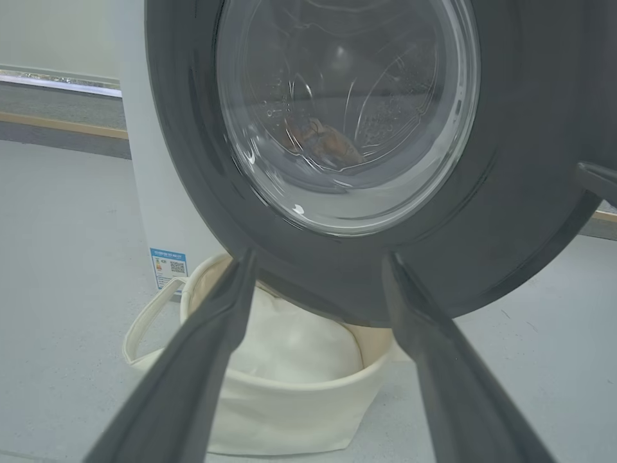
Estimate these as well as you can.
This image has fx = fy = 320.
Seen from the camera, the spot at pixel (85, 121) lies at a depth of 1.259 meters.
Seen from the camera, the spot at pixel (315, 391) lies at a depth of 0.369 meters.
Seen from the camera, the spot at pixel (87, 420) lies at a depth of 0.506 meters.
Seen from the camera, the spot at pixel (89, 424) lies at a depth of 0.502 meters.
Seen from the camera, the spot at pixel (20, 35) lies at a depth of 1.171 meters.
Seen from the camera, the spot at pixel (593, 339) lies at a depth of 0.749 meters.
